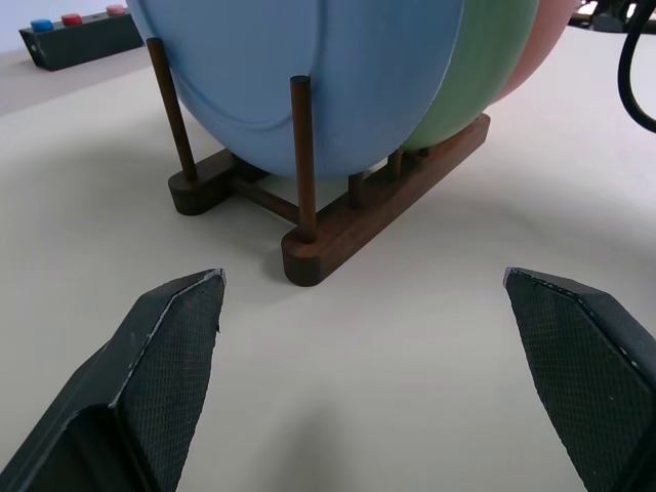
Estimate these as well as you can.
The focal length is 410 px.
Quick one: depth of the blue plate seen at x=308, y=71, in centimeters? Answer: I'd say 16.1 centimeters.
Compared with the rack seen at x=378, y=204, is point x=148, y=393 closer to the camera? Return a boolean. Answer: True
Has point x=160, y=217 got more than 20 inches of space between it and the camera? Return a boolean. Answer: False
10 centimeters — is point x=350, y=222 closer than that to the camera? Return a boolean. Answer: False
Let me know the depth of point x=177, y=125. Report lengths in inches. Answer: Close to 9.5 inches.
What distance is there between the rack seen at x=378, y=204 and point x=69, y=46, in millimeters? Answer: Roughly 466 millimeters.
